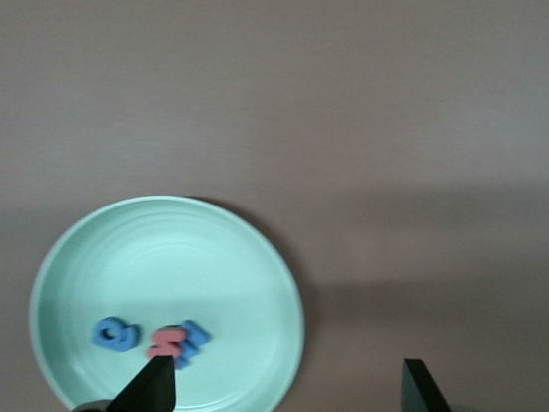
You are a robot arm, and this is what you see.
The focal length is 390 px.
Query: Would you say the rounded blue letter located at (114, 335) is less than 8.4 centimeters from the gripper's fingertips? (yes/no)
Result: No.
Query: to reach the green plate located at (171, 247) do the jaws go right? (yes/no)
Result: No.
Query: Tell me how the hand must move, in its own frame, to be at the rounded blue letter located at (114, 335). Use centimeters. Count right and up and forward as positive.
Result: [-14.9, -3.3, 13.9]
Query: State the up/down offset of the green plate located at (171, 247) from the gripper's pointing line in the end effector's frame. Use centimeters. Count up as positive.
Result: 3.8
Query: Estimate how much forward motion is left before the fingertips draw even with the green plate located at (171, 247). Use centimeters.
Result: 13.9
